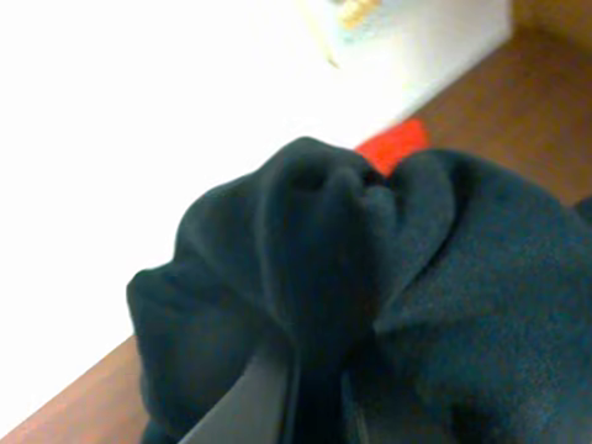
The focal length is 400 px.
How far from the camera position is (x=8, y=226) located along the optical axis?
0.379m

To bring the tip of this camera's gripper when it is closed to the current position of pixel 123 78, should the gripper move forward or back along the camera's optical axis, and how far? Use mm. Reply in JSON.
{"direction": "forward", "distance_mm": 235}

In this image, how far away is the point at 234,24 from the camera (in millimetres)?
335

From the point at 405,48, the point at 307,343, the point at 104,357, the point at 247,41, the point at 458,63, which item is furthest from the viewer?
the point at 104,357

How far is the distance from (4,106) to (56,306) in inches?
9.96

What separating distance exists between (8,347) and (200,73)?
39.9 centimetres

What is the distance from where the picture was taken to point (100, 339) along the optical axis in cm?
54.8

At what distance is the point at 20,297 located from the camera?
0.442 metres

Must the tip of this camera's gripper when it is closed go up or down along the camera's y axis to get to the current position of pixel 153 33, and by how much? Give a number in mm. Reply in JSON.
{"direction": "up", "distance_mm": 180}

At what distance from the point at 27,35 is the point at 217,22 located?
13.3 cm

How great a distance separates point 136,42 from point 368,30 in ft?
0.704

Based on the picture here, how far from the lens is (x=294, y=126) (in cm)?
43.7

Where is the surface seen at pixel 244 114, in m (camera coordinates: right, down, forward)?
(-0.050, -0.107, 0.399)

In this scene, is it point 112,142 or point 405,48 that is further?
point 405,48

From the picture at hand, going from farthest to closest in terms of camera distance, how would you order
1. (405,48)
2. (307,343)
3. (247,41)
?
(405,48) → (247,41) → (307,343)

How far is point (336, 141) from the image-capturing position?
47.7cm

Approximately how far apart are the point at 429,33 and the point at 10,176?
16.85 inches

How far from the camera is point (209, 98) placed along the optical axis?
0.372 metres

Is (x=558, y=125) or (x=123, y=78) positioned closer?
(x=123, y=78)

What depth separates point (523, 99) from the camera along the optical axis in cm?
43.8

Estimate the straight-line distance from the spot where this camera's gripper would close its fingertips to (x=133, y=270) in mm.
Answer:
438

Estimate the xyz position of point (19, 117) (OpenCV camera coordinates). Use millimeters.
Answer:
(-212, -80, 318)

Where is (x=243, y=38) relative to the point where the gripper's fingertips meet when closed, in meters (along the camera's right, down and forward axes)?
(-0.050, -0.192, 0.252)

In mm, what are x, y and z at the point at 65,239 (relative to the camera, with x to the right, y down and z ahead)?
(-231, 18, 415)

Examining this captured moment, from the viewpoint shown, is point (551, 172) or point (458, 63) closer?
point (551, 172)

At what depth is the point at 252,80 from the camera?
0.378 m

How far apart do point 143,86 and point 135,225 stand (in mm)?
159
